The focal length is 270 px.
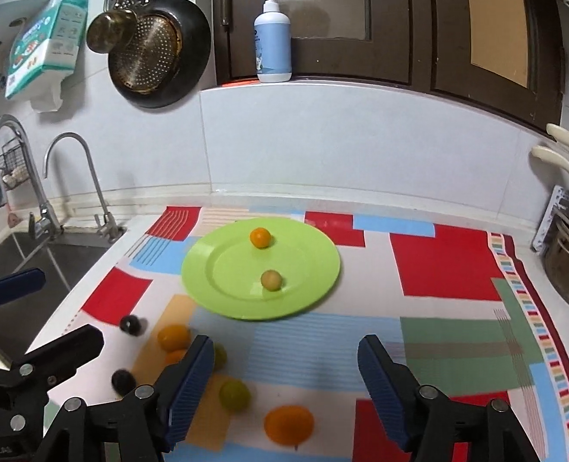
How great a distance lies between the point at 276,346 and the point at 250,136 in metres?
0.344

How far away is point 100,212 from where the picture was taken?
563 millimetres

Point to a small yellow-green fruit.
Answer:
(271, 280)

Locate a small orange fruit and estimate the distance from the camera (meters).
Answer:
[260,238], 0.391 meters

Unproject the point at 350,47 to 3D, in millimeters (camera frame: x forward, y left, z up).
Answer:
(385, -114, 334)

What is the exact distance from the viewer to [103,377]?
0.696 ft

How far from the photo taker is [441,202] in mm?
435

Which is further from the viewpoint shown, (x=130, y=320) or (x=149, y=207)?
(x=149, y=207)

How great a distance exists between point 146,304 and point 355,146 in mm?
401

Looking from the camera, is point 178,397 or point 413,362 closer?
point 178,397

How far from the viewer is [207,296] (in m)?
0.304

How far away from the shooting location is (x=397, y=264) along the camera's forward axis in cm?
37.2

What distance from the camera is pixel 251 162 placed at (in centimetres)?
46.7

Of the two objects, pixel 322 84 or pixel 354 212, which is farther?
pixel 354 212

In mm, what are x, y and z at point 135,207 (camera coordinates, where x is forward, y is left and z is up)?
(544, 342, 63)

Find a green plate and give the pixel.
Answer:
[213,289]

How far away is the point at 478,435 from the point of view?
0.047m

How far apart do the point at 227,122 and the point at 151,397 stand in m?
0.446

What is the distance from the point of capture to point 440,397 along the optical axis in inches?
2.36

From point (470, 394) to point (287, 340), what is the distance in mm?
213
